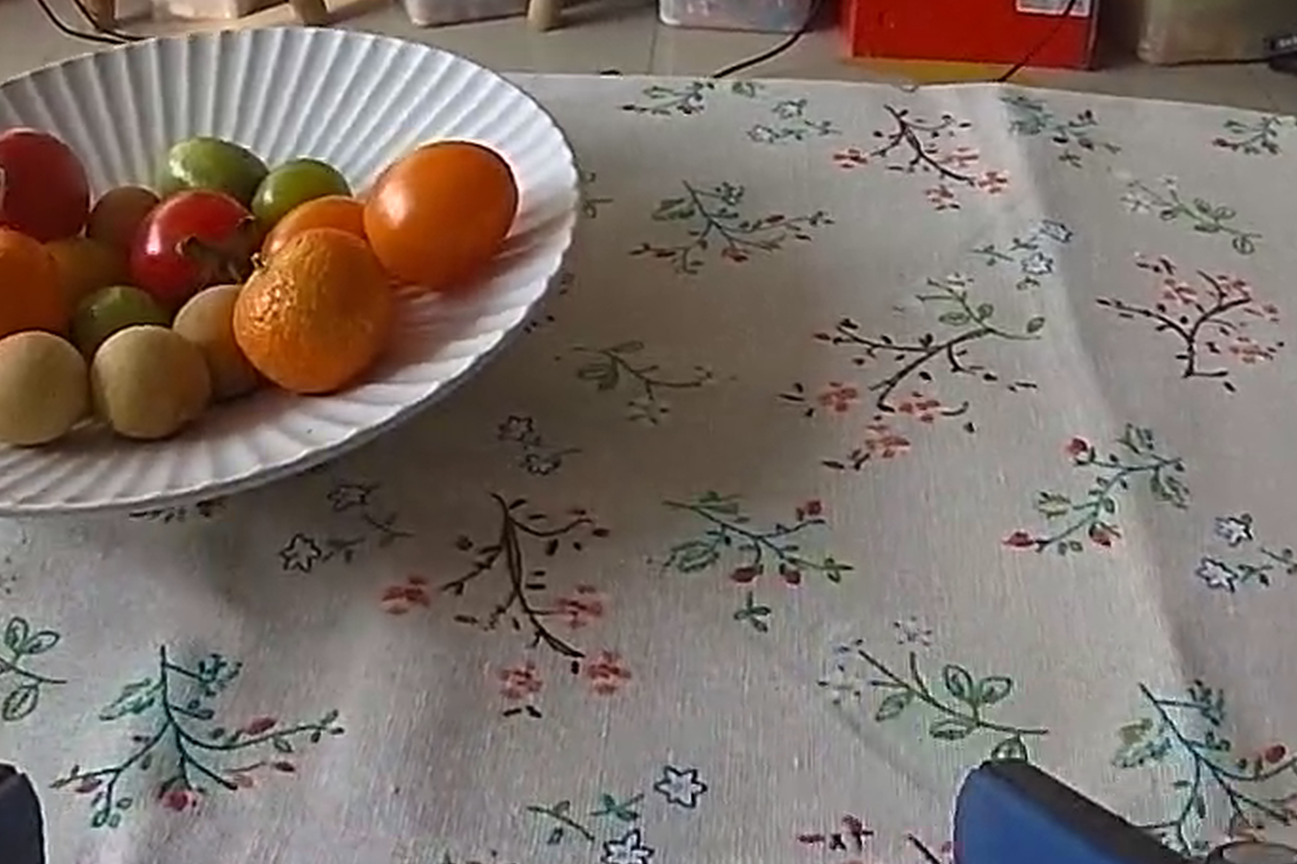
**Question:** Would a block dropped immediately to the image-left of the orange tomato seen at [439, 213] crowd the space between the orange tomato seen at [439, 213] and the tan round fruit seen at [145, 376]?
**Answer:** Yes

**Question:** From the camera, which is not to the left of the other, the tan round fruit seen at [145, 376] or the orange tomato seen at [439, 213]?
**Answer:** The orange tomato

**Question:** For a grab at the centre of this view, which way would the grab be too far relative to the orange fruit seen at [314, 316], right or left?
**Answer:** Right

